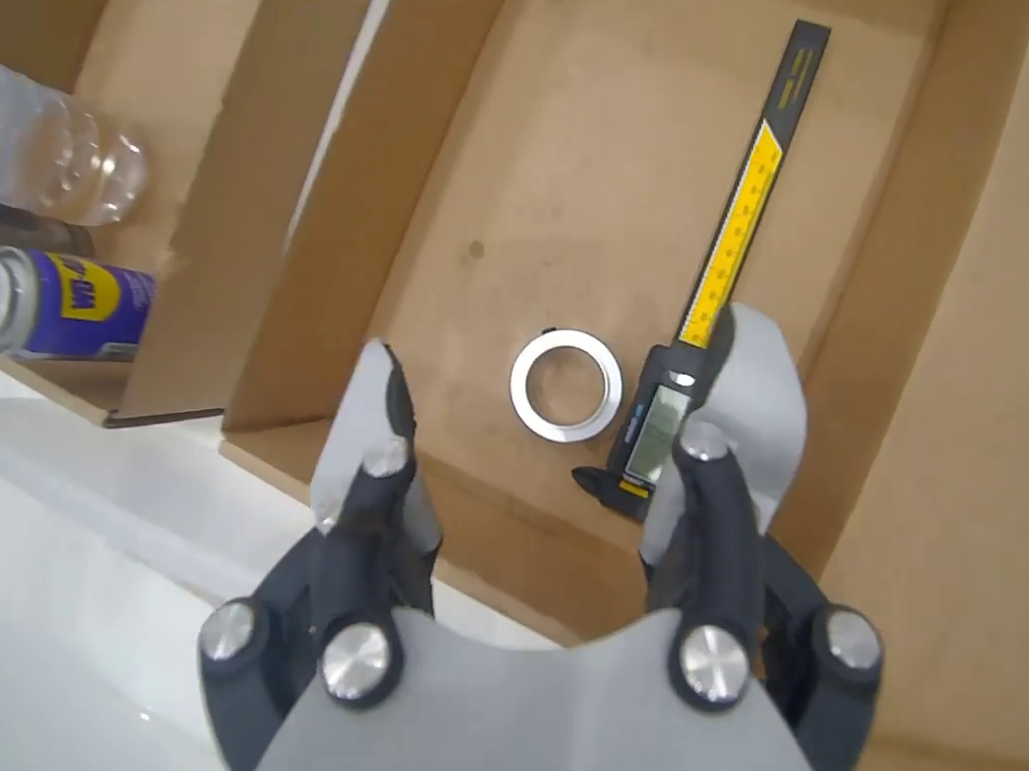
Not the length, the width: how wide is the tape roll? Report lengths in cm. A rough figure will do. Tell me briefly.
Probably around 5 cm.
